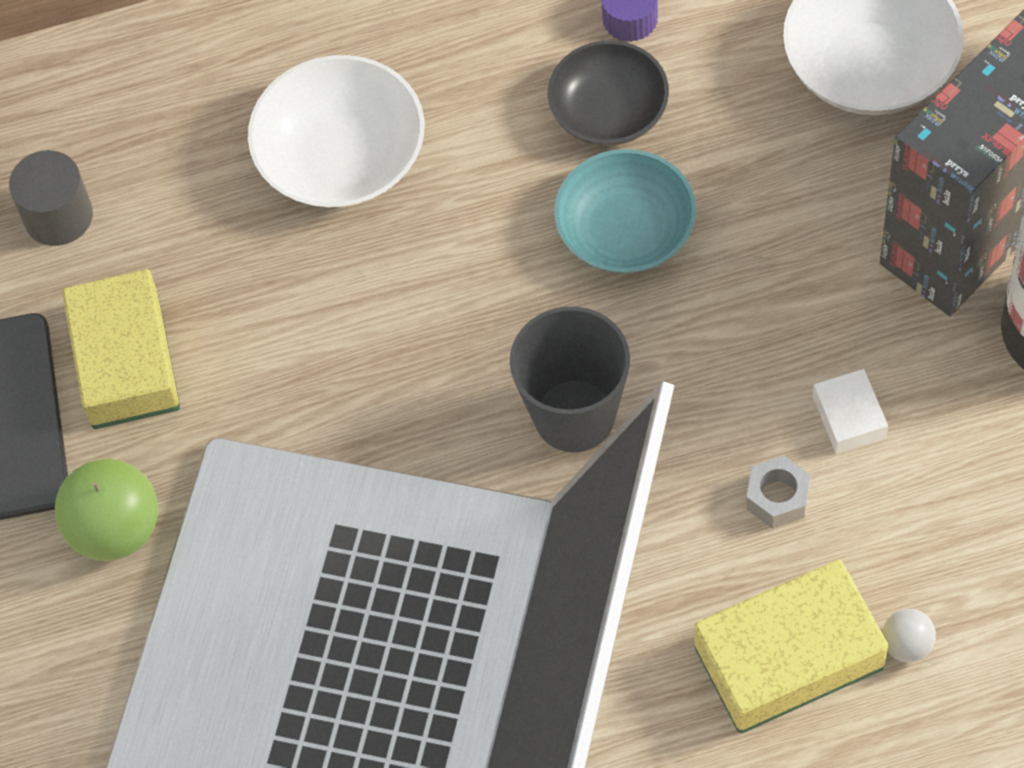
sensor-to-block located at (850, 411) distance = 6.1 ft
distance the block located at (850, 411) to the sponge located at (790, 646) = 0.6 ft
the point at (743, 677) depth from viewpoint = 5.8 ft
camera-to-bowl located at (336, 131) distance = 6.6 ft
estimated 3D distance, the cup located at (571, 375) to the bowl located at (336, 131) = 0.9 ft
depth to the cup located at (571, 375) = 6.2 ft
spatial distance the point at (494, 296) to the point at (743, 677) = 1.1 ft
